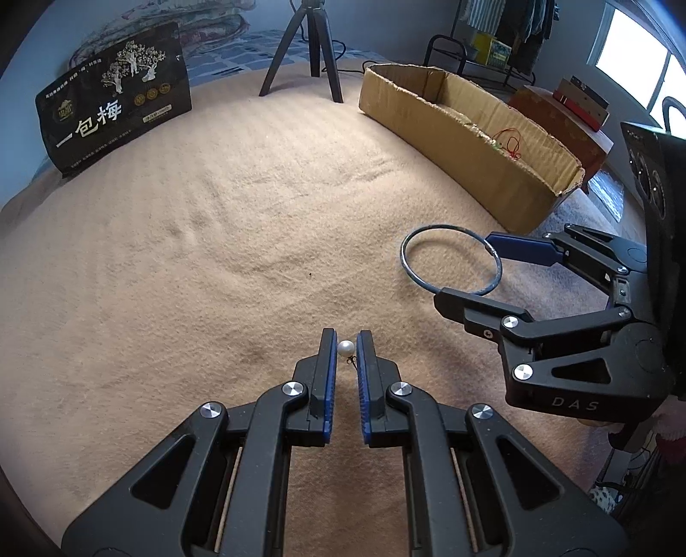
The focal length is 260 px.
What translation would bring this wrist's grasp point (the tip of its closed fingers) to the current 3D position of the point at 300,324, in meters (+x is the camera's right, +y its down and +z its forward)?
(-0.024, -0.005, 0.014)

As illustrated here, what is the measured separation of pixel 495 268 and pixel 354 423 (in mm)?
150

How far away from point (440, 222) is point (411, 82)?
0.250m

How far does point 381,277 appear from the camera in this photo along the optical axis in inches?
6.55

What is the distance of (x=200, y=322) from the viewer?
0.137 meters

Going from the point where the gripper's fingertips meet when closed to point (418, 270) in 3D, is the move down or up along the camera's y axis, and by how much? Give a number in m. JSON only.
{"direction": "up", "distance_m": 0.035}

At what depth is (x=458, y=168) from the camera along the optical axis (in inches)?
8.63

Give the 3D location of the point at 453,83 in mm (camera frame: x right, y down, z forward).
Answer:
(166, -285, 303)

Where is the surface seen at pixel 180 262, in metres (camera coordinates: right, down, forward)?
(-0.112, -0.005, 0.156)

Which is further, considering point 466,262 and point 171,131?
point 171,131

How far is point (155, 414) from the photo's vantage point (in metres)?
0.104

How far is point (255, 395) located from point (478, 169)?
0.777ft

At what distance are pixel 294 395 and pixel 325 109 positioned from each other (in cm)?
33.1

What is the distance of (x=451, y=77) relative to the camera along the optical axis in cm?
29.9

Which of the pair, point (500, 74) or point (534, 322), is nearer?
point (534, 322)

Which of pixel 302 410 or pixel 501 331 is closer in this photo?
pixel 302 410

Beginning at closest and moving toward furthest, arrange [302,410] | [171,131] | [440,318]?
[302,410], [440,318], [171,131]

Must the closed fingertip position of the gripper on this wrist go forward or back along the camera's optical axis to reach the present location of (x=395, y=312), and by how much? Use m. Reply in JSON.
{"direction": "forward", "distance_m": 0.024}

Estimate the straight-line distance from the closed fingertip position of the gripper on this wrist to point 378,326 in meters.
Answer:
0.027

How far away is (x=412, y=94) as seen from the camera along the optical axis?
202mm

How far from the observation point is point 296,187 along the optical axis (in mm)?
204

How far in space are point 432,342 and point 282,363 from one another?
87 mm

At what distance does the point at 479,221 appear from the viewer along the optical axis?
206 mm

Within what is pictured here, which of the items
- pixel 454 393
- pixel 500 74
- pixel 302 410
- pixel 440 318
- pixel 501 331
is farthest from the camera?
pixel 500 74

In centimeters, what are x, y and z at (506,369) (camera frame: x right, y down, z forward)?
(6.4, 3.9, 8.5)

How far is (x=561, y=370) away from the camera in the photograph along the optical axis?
67mm

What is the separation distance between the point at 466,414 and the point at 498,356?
3.98 inches
